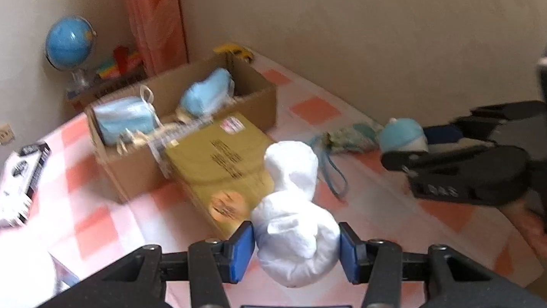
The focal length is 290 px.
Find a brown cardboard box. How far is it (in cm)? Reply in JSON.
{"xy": [134, 173], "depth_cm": 26.7}
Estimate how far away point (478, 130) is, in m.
0.212
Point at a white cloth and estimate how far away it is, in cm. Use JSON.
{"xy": [295, 234], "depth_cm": 12.8}
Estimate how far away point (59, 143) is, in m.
0.356
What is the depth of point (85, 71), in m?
0.864
